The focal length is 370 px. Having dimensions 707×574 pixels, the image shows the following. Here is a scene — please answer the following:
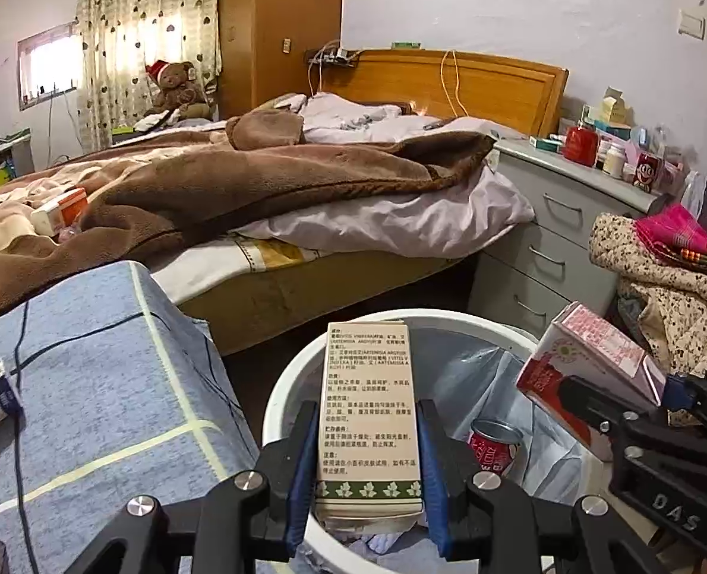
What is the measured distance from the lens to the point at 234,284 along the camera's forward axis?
61.4 cm

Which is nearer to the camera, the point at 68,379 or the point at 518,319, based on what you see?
the point at 68,379

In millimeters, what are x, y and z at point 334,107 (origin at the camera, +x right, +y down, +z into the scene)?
(-89, -818, 1524)

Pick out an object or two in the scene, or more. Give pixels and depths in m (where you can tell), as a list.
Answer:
- blue cloth (121, 383): 0.245 m
- black cable (16, 443)
- white bin (287, 377): 0.256 m
- red can (492, 446): 0.269 m
- medicine box (369, 420): 0.102 m

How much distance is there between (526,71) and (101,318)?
131.0 centimetres

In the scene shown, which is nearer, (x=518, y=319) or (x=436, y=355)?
(x=436, y=355)

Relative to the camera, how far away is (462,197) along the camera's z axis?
31.89 inches

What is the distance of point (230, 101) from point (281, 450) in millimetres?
2517

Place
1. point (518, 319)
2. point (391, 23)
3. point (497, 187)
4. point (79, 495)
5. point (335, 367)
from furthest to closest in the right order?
1. point (391, 23)
2. point (518, 319)
3. point (497, 187)
4. point (79, 495)
5. point (335, 367)

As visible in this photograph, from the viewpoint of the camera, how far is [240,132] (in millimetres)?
962

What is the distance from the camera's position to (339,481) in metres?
0.089

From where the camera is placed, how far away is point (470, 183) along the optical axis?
82.3cm

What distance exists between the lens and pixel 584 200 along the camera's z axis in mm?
652

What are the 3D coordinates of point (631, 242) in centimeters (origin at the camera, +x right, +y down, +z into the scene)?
(46.3, -8.6, 48.2)

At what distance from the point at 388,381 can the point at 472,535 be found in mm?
59

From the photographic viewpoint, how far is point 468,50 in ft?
4.027

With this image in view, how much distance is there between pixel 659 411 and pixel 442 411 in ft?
0.765

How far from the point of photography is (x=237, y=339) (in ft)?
2.179
